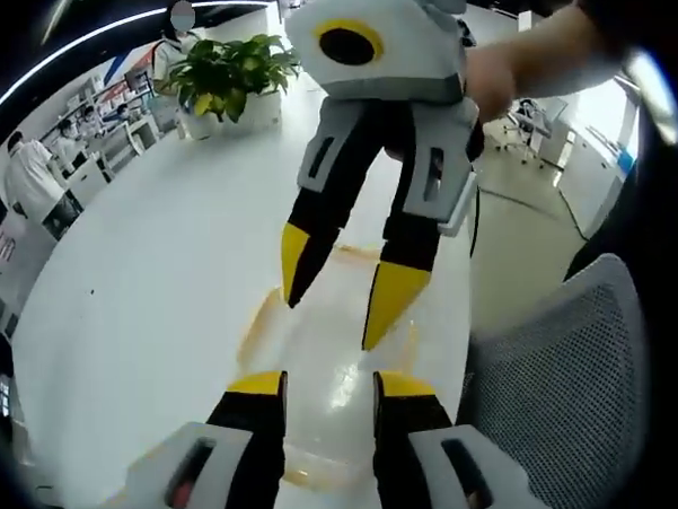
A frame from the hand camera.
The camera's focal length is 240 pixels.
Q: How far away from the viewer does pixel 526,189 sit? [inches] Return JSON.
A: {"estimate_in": 70.8}
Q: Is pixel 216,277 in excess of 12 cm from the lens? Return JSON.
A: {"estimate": true}
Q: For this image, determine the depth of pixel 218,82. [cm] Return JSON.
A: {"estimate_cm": 41.7}
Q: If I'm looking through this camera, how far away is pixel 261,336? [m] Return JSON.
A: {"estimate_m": 0.230}
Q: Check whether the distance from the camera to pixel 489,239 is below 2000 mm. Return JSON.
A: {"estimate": true}
